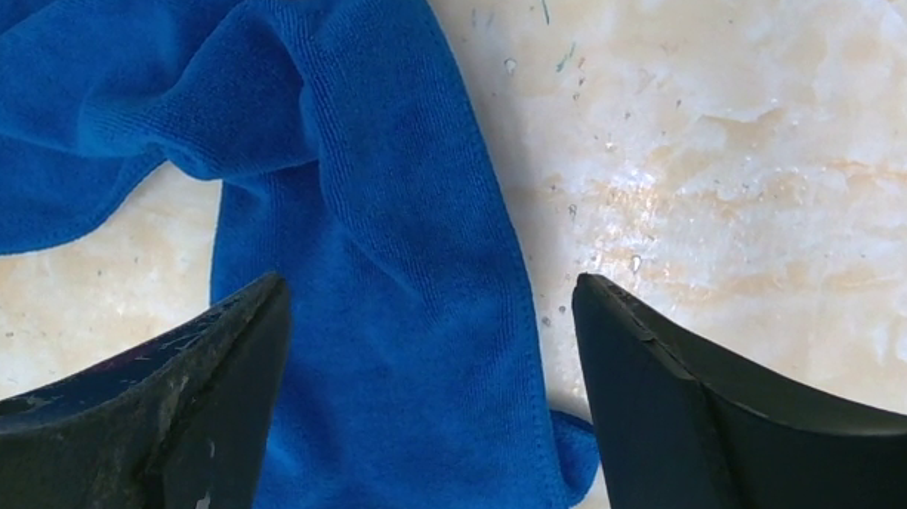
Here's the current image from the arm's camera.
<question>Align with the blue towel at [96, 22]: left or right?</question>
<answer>I'd say left.</answer>
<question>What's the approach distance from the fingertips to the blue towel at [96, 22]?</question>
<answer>Around 10.3 cm to go.</answer>
